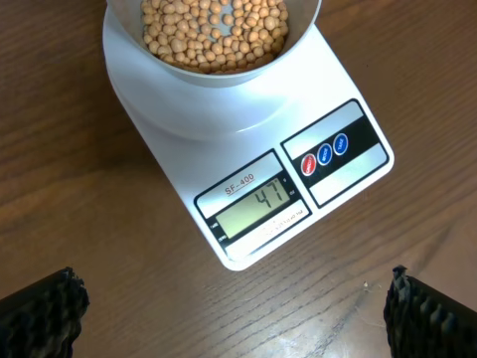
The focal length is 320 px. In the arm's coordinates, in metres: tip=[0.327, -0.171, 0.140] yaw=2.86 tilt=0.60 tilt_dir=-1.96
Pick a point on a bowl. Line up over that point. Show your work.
Bowl: pixel (215, 45)
Spot straight below the gripper: (221, 254)
Error right in the picture ≈ -0.007 m
Error up in the picture ≈ 0.129 m
Picture right, in the arm's axes = (cos(yaw), sin(yaw)) = (cos(2.86), sin(2.86)) = (-0.961, 0.278)
Picture up, in the arm's axes = (-sin(yaw), cos(yaw)) = (-0.278, -0.961)
Move = error right · picture right + error up · picture up = -0.007 · (-0.961, 0.278) + 0.129 · (-0.278, -0.961) = (-0.029, -0.126) m
Target = tip + move = (0.327, -0.171) + (-0.029, -0.126) = (0.298, -0.297) m
Length of the move = √((-0.029)² + (-0.126)²) = 0.129 m
Lined up before moving (within 0.02 m)? 0.129 ≥ 0.02, so no
